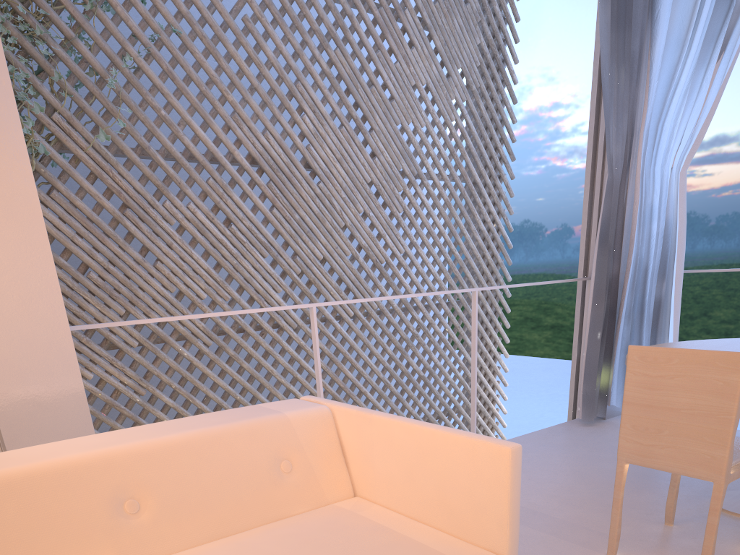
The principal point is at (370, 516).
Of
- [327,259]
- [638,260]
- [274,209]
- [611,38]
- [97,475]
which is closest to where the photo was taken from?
[97,475]

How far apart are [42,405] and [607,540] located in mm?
1130

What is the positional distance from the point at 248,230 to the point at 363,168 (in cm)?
86

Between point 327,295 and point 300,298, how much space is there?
156mm

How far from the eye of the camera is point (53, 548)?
75 centimetres

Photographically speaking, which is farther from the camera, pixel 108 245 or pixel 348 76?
pixel 348 76

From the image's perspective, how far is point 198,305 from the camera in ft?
9.33

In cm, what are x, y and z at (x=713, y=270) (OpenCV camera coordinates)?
(109, -78, 189)

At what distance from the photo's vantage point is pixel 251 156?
2.90 m

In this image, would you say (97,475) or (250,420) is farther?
(250,420)

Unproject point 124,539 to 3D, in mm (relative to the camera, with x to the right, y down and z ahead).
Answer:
(-331, 31, 802)

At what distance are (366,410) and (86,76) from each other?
7.66 feet

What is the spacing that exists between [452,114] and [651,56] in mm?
2219

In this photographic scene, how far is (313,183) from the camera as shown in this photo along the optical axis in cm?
310

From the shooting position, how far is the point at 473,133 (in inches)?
151

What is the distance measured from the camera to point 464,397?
4.41m

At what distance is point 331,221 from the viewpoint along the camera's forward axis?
324 cm

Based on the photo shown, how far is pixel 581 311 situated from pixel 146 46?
207cm

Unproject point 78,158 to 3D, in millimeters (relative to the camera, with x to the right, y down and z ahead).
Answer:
(-1164, -1429, 2374)

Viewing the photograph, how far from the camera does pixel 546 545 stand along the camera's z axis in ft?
4.09

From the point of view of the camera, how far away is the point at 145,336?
3959 millimetres

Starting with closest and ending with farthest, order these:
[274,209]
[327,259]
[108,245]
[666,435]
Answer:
[666,435] < [108,245] < [274,209] < [327,259]

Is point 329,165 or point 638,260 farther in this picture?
point 329,165
